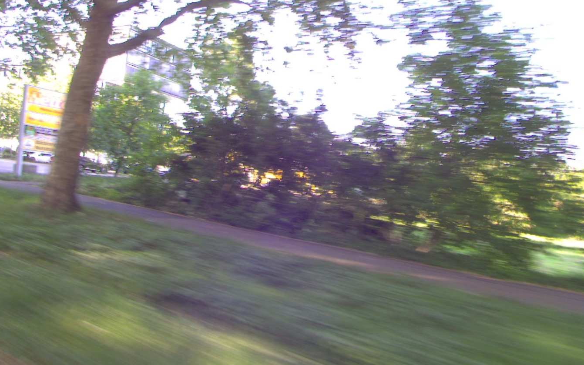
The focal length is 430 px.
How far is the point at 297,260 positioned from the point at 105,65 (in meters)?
6.78

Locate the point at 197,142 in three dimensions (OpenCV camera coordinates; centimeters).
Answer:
(-360, -146, 1643)

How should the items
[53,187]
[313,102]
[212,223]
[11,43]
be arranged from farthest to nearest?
[11,43] > [313,102] > [212,223] > [53,187]

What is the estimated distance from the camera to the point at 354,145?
45.5ft

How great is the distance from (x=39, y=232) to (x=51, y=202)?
138 inches

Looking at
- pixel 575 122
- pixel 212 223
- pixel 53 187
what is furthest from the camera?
pixel 212 223

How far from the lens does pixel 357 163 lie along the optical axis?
13354 mm

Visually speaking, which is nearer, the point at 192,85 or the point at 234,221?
the point at 234,221

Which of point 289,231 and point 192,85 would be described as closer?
point 289,231

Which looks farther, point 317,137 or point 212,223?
point 317,137

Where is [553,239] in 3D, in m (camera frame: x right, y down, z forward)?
(7.10, 1.50, 11.51)

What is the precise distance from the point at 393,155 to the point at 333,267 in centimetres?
695

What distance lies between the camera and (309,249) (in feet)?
32.1

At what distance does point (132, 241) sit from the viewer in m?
7.36

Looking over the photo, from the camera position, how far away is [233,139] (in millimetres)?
17130

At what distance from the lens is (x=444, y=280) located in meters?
7.78

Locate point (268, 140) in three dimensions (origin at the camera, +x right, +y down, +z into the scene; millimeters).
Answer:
(-851, -1507, 16050)

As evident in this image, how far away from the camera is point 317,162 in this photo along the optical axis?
14110 mm

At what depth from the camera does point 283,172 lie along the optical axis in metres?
15.6

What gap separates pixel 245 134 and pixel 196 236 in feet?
27.6

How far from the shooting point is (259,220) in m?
12.8

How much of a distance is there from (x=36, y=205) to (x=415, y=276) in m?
8.65

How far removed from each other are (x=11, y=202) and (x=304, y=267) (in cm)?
772
